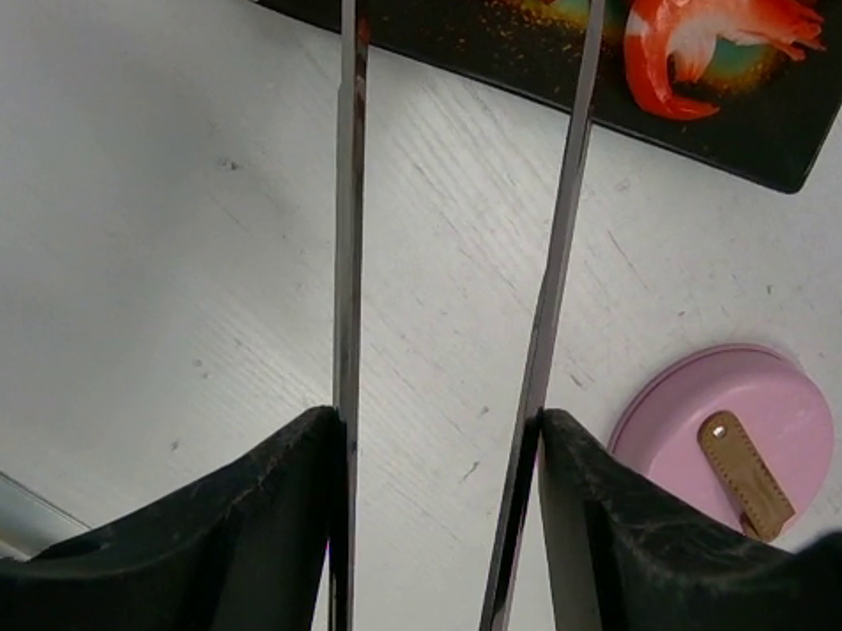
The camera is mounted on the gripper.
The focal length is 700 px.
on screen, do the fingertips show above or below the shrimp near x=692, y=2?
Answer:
In the photo, the fingertips are below the shrimp near x=692, y=2.
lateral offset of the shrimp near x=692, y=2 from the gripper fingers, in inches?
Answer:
Just about 2.9 in to the right.
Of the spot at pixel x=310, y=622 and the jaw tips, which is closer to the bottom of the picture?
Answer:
The spot at pixel x=310, y=622 is closer to the bottom edge than the jaw tips.
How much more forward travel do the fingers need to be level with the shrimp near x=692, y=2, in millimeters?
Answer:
Something like 130 mm.
